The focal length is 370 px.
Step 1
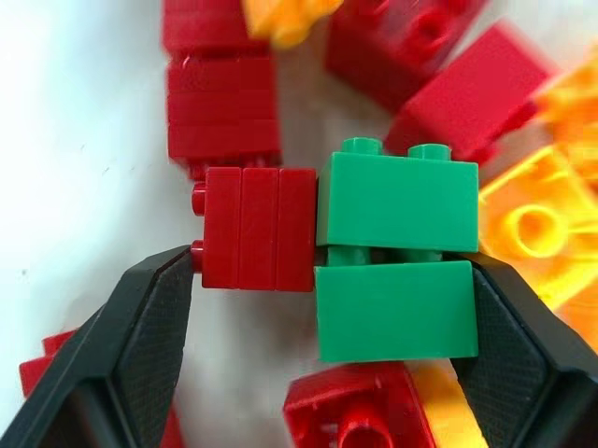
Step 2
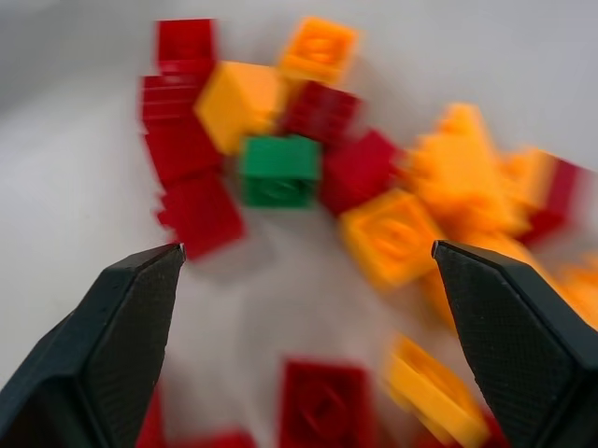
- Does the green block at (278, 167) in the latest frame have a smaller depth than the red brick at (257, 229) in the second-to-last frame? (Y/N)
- N
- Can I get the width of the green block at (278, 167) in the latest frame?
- 3.2 centimeters
